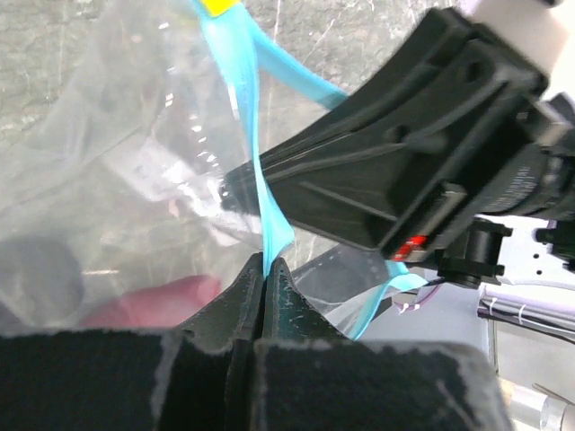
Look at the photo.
Prompt: Estimate the distance from the camera to pixel (469, 149).
(A) 0.258 metres (B) 0.154 metres
Response: B

Prompt: How distant is pixel (52, 112) from pixel (340, 111)?
(A) 0.220 metres (B) 0.446 metres (C) 0.905 metres (D) 0.108 metres
Response: A

Prompt: Need depth of pixel (52, 112) from the camera.
(A) 0.195 metres (B) 0.139 metres (C) 0.274 metres
Response: C

Prompt: Depth to pixel (332, 43), please.
(A) 0.458 metres (B) 0.723 metres
Response: A

Prompt: Which has the lower depth value, pixel (393, 108) or pixel (21, 308)?
(A) pixel (21, 308) (B) pixel (393, 108)
Response: B

Prompt: Estimate depth: pixel (163, 268).
(A) 0.171 metres (B) 0.336 metres
Response: B

